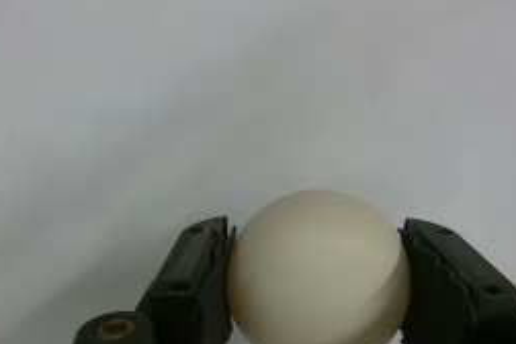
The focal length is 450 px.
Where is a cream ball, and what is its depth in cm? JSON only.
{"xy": [316, 281], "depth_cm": 8.3}
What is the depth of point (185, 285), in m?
0.077
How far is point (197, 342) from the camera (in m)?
0.075
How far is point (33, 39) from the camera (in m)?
0.176
